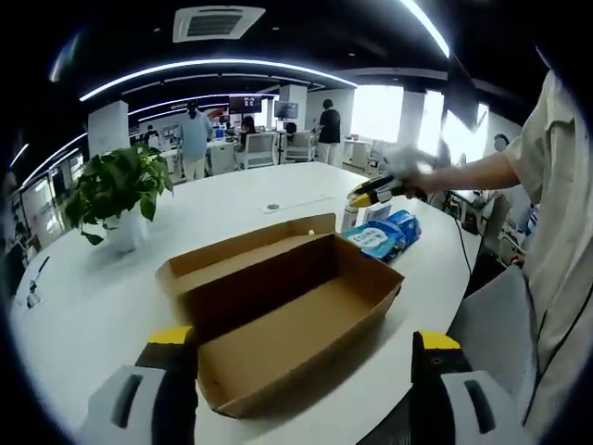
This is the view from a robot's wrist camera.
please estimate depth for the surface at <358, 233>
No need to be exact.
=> 0.46 meters.
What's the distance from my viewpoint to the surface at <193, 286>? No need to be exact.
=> 0.22 meters.
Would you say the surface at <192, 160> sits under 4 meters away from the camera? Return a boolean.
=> True
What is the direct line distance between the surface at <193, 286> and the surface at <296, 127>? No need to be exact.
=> 3.30 meters.
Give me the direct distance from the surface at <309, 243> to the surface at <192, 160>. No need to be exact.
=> 2.68 meters.
